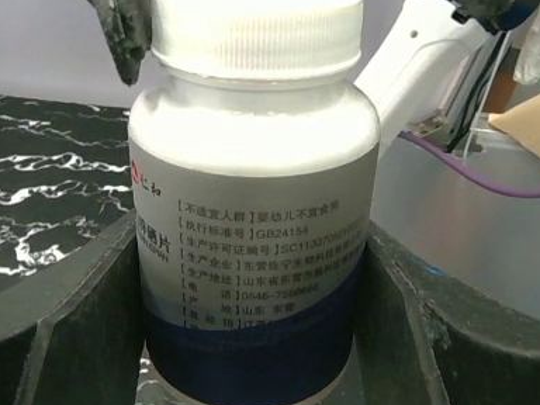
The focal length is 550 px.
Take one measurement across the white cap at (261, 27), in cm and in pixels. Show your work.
Actual size ≈ 3.6 cm
Endpoints: (153, 27), (360, 27)
Size in pixels = 360 - 153 = 207 px
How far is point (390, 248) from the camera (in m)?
0.113
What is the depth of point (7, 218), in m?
0.608
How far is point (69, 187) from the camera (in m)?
0.655
